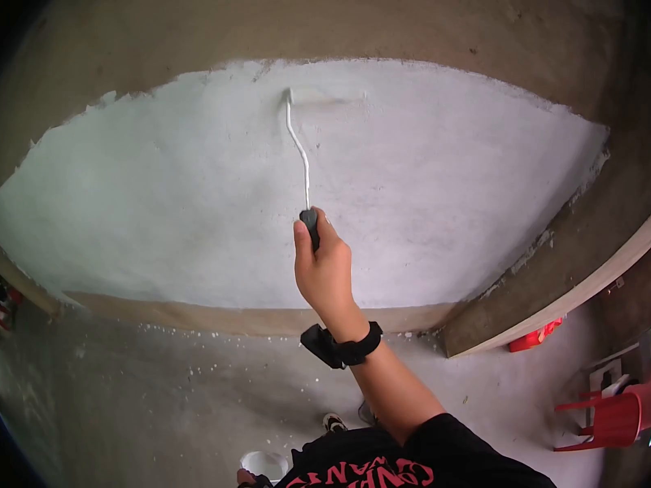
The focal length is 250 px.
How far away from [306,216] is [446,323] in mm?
1359

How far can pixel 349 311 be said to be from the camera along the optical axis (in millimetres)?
295

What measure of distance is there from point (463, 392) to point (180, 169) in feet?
5.761

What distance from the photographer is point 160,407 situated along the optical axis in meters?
1.212

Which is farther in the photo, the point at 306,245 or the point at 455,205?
the point at 455,205

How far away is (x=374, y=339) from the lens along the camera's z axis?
290mm

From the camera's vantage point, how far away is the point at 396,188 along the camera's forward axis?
1.561 ft

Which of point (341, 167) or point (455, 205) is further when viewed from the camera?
point (455, 205)

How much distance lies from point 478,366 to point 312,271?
1.558 metres

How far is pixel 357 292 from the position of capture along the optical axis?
0.878 meters

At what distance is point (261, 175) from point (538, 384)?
2.199 meters

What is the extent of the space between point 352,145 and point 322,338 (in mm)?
302

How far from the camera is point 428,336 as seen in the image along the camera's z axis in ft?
4.607

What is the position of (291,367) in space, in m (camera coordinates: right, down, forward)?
(-0.218, 0.762, 1.406)

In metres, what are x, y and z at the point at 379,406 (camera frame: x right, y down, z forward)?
(0.071, 0.224, 0.286)

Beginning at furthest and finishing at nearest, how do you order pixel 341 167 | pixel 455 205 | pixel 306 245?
pixel 455 205, pixel 341 167, pixel 306 245

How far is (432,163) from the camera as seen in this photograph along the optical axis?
0.413 metres

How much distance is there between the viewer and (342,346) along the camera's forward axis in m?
0.289

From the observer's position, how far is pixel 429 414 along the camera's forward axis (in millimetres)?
264

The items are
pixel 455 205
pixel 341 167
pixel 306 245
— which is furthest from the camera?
pixel 455 205

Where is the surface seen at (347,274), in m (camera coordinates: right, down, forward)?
(0.027, 0.038, 0.312)

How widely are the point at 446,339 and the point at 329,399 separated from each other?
790 millimetres
